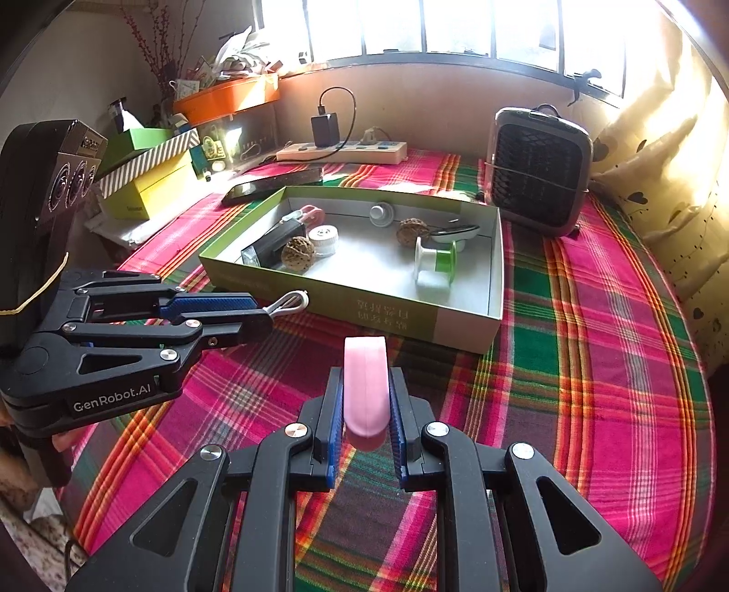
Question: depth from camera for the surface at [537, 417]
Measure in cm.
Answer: 13.5

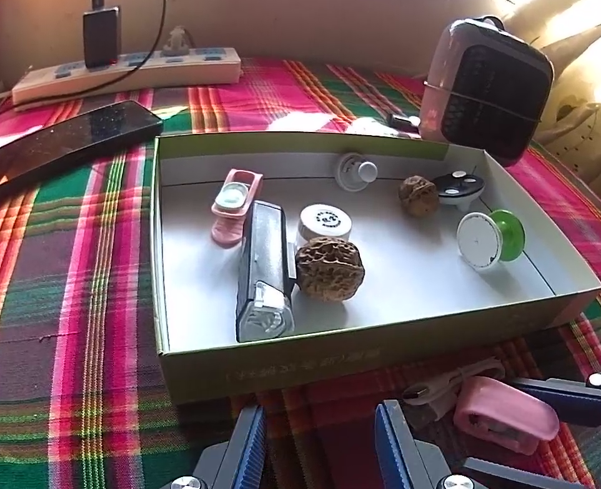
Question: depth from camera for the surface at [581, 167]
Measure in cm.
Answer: 63.0

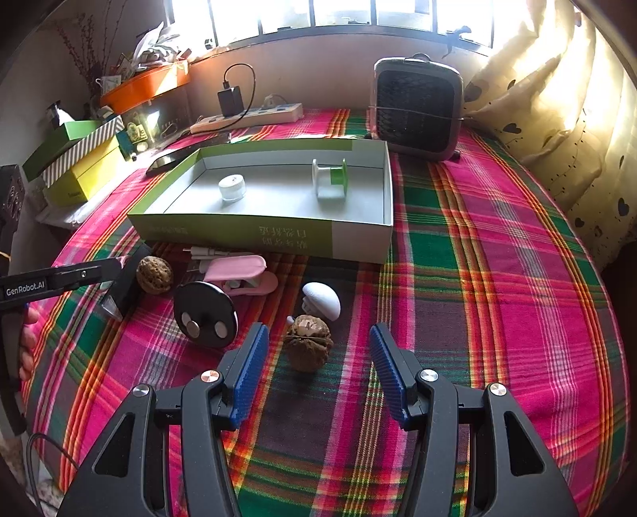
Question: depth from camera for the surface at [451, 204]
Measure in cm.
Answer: 21.3

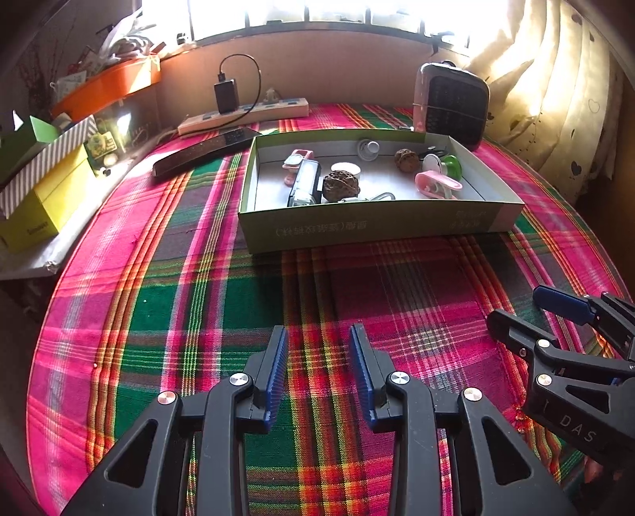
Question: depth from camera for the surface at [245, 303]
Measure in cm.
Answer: 14.4

